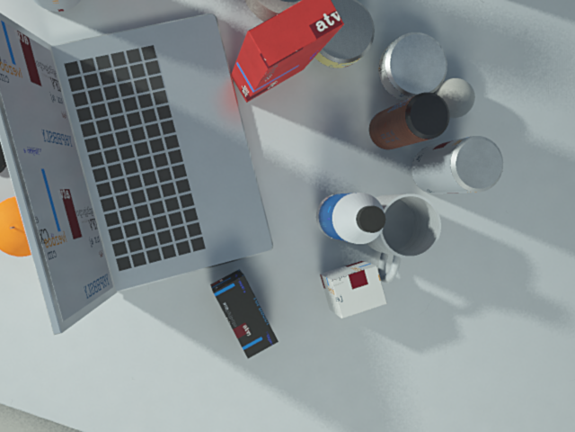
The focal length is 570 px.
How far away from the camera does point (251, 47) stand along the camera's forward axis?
56.3 cm

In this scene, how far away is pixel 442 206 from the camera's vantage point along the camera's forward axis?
31.06 inches

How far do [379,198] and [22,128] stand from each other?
0.44 m

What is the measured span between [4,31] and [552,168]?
2.358 feet

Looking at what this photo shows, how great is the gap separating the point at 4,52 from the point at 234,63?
28.6 centimetres

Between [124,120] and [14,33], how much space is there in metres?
0.16

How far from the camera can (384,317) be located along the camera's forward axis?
777mm

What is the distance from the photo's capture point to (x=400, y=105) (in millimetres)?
666

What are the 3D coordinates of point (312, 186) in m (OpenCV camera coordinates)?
(0.033, -0.039, 0.755)

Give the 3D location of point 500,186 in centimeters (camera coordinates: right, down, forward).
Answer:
(29.9, -4.1, 80.4)

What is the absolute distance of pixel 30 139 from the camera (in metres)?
0.55

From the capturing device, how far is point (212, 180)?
0.72 m

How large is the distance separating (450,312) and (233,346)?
0.30 m

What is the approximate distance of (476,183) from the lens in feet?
2.18

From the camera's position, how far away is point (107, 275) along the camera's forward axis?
2.224ft

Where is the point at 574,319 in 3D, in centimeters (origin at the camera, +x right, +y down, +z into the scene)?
(41.3, 14.8, 83.0)

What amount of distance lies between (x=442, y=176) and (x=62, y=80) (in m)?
0.48

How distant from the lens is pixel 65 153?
63.4 centimetres
